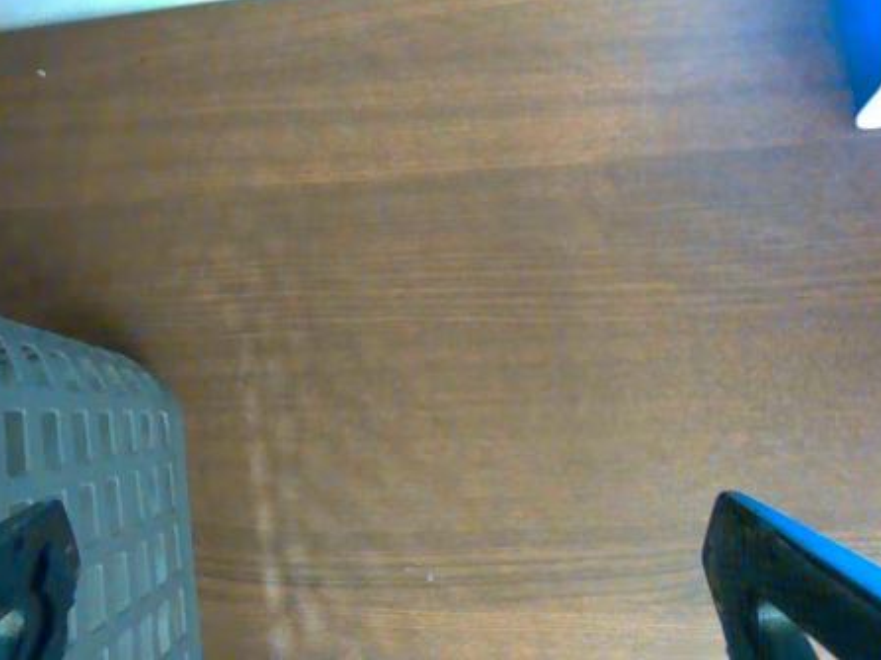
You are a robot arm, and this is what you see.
the grey slotted basket near [12, 415] lateral offset from the gripper axis: 0.153 m left
forward gap from the jaw tips along the tool axis to the grey slotted basket near [12, 415]: 0.138 m
